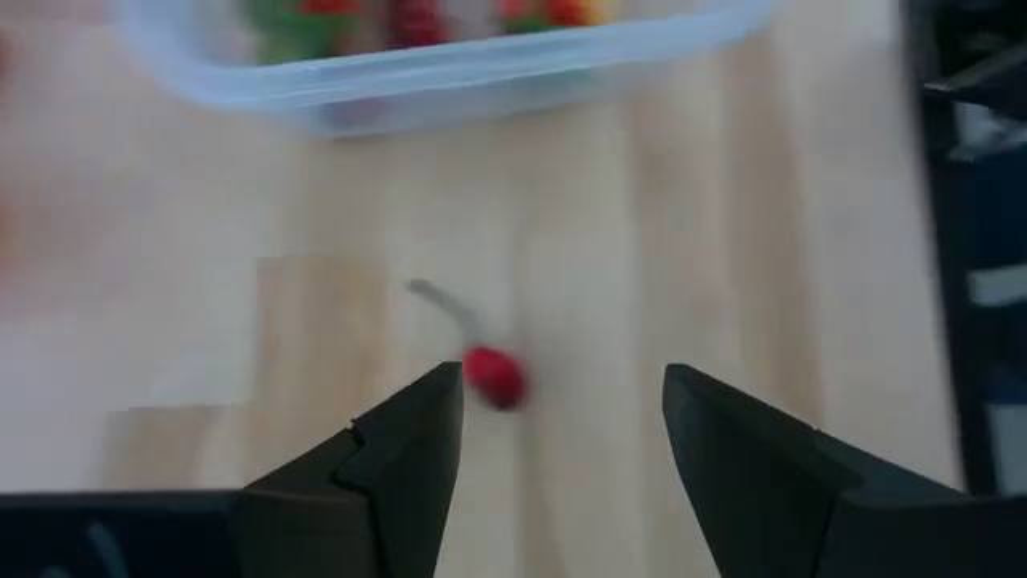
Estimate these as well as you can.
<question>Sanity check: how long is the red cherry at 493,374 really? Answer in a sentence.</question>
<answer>Based on the photo, the length of the red cherry at 493,374 is estimated at 0.025 m.</answer>
